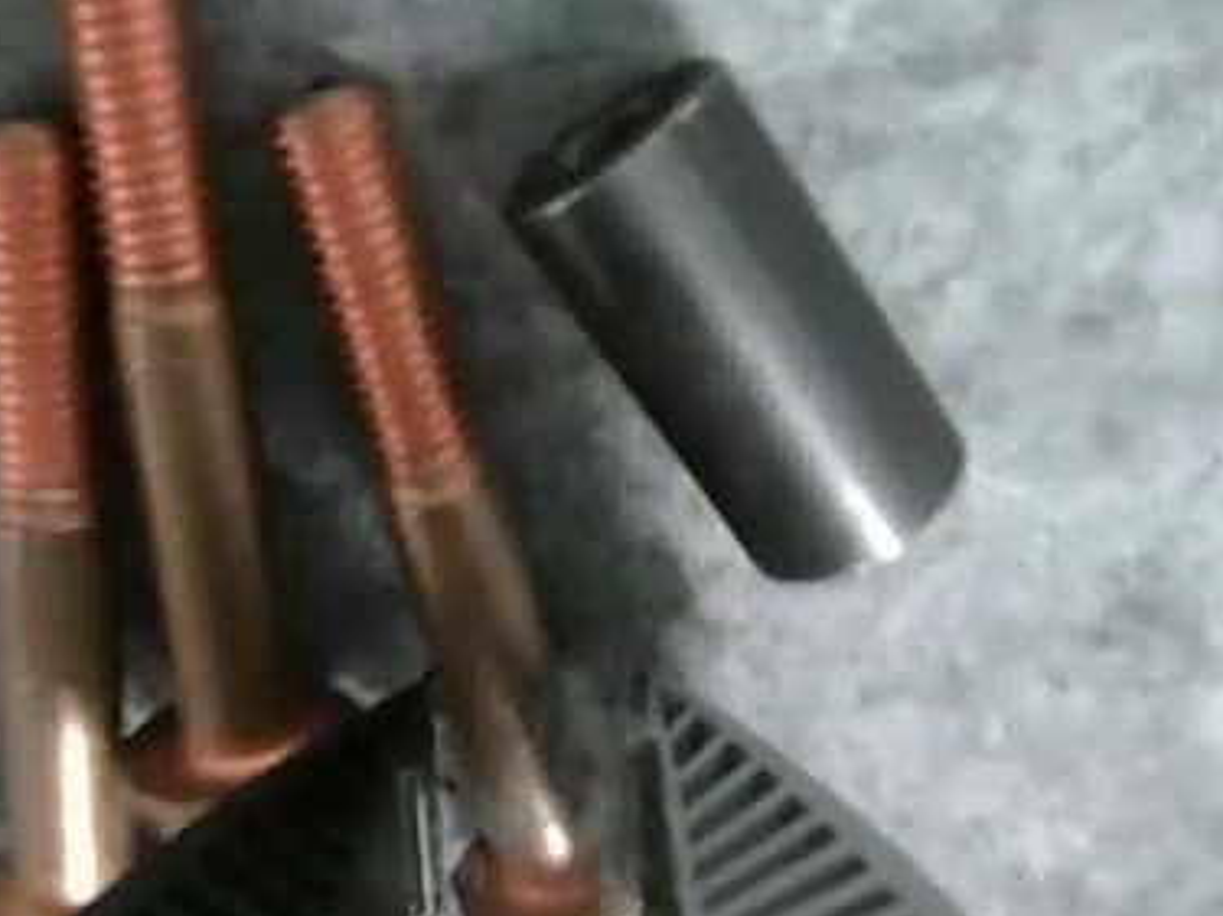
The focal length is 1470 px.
Looking at the picture, what's the actual width of the loose black sleeve (cm)?

1.7 centimetres

The loose black sleeve length (cm)?

3.9 centimetres

Tell me the distance from the viewpoint to the loose black sleeve. Give it in cm.

9.9 centimetres

